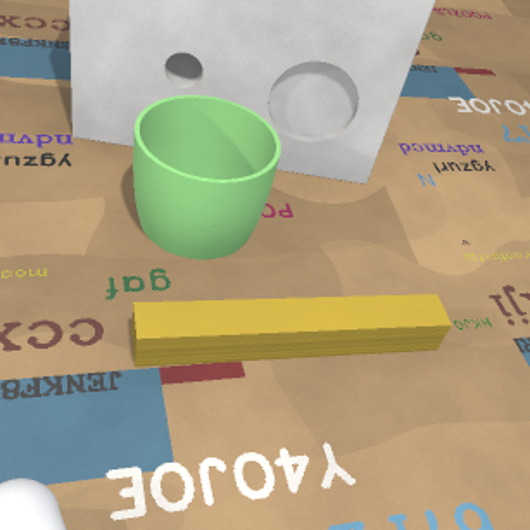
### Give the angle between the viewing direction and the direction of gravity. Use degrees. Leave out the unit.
46

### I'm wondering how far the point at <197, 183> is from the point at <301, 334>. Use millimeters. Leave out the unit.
72

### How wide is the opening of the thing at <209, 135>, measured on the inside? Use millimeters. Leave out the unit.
58

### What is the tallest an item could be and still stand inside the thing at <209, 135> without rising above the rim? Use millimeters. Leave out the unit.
45

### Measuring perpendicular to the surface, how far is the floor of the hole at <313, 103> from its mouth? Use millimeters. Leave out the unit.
5

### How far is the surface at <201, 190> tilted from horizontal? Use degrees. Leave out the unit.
90

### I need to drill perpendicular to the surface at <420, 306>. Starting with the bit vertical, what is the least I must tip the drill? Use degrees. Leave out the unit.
0

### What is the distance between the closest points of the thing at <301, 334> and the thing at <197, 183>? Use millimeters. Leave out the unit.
36

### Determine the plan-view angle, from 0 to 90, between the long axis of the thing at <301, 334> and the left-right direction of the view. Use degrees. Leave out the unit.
12

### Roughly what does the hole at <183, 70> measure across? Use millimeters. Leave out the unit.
18

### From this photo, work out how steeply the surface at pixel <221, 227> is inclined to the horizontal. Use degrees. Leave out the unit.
85

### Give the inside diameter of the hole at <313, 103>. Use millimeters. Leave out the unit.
45

